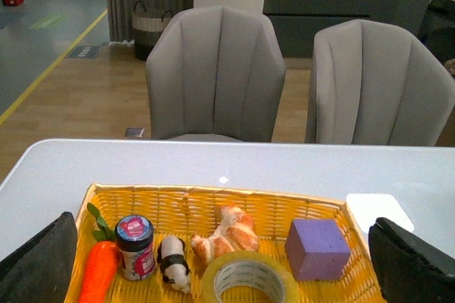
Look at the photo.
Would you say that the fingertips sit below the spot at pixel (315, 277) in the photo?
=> No
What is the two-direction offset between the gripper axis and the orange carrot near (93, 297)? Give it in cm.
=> Left by 11.6 cm, down by 29.0 cm
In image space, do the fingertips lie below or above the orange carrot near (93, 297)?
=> Above
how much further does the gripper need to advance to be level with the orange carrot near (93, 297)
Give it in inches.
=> 8.0 in
